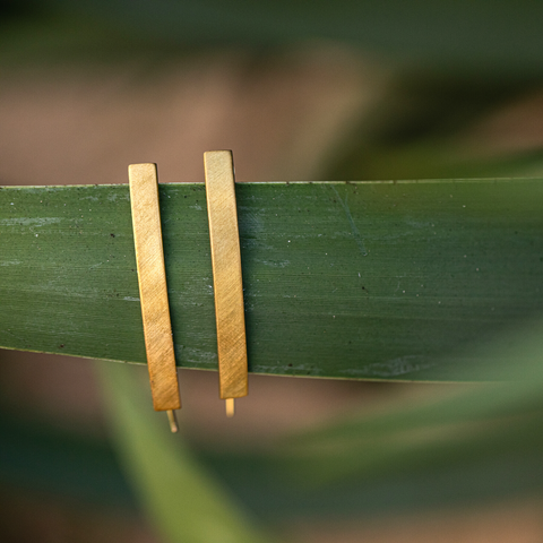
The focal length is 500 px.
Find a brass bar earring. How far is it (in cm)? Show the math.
Pixel: (226, 277)
Edges: (217, 151), (233, 413)
Apparent size = √((233 - 217)² + (413 - 151)²) = 262 px
True size ≈ 3.7 cm
Distance = focal length × true size / apparent size = 500 × 3.7 / 262 = 7.1 cm
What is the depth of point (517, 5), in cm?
6.9
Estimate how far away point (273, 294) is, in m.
0.074
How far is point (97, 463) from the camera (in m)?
0.098
